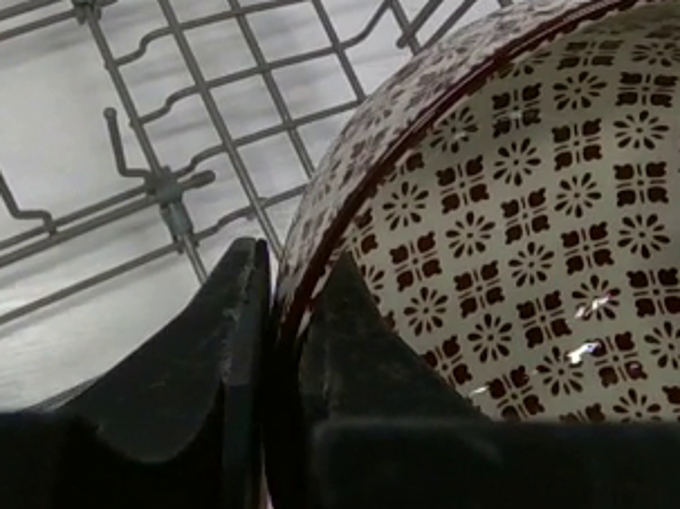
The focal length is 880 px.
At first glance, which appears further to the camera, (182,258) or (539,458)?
(182,258)

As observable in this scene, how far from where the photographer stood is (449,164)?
16.4 centimetres

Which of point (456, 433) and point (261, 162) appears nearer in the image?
point (456, 433)

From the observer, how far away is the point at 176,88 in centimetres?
40.6

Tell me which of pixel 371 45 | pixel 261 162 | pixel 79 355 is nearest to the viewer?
pixel 79 355

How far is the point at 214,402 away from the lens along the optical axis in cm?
8.3

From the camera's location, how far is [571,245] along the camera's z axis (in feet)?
0.59

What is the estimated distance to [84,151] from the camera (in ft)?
1.29

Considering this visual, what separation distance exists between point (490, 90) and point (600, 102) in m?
0.02

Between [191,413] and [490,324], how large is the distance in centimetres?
11.2

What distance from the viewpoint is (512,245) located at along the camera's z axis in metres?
0.18

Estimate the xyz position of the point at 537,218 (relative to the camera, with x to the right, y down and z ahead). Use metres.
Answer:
(0.040, -0.007, 0.177)

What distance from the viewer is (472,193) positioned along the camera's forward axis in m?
0.17

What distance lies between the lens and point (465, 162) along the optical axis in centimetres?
16.5

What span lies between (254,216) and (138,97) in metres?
0.08

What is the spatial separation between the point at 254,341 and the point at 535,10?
0.06m

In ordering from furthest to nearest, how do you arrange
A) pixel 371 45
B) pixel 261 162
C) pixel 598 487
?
pixel 371 45 > pixel 261 162 > pixel 598 487

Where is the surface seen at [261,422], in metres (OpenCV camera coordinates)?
(-0.009, 0.020, 0.107)

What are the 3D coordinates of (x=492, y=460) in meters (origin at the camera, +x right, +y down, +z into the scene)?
(0.006, 0.008, 0.034)

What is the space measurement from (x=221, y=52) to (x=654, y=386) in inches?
11.46

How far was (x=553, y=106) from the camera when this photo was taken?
0.16m

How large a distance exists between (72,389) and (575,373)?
9.79 inches
